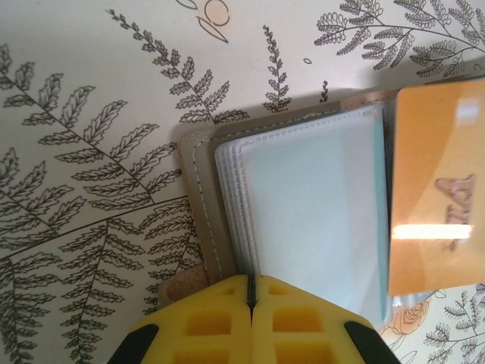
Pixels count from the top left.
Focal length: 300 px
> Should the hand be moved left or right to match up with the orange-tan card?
Right.
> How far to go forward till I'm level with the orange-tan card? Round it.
Around 3 cm.
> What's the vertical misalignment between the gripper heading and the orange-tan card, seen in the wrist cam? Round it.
Up: 2 cm.
